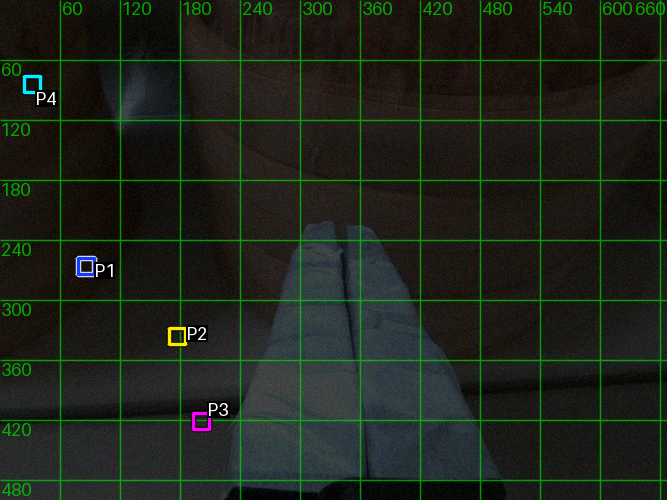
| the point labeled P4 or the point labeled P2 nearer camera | The point labeled P4 |
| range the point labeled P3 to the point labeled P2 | 5.7 centimetres |
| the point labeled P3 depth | 30.5 centimetres |
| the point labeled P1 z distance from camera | 32.6 centimetres |
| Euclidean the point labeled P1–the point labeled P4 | 12.5 centimetres |
